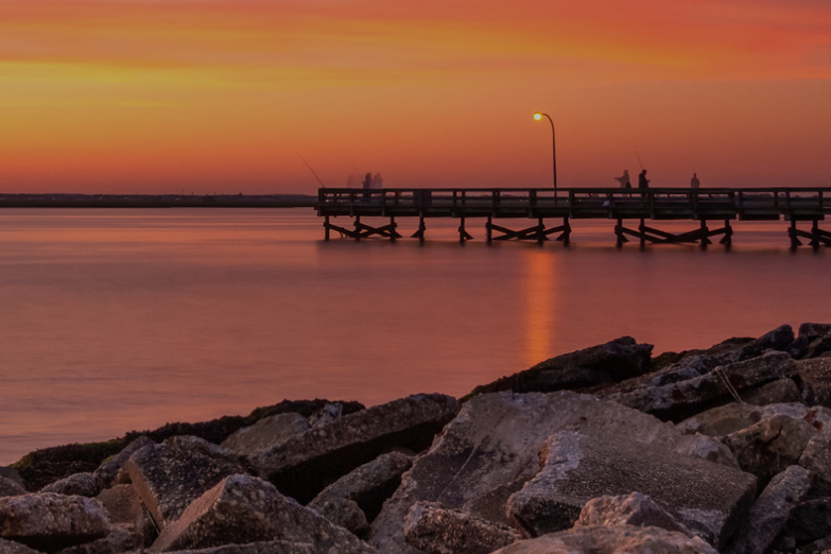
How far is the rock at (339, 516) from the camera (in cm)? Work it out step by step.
Opposite edges: (311, 505), (365, 532)
Real size: about 28.0 cm
Apparent size = sqrt((365 - 311)^2 + (532 - 505)^2) = 60 px
Focal length: about 1160 px
Depth = focal length * real size / apparent size = 1160 * 28.0 / 60 = 541.3 cm
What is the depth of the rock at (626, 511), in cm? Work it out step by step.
Opposite edges: (575, 521), (691, 533)
Real size: about 36.5 cm
Apparent size = sqrt((691 - 575)^2 + (533 - 521)^2) = 117 px
Depth = focal length * real size / apparent size = 1160 * 36.5 / 117 = 361.9 cm
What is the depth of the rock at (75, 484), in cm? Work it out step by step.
Opposite edges: (43, 486), (100, 492)
Real size: about 30.7 cm
Apparent size = sqrt((100 - 43)^2 + (492 - 486)^2) = 57 px
Depth = focal length * real size / apparent size = 1160 * 30.7 / 57 = 624.8 cm
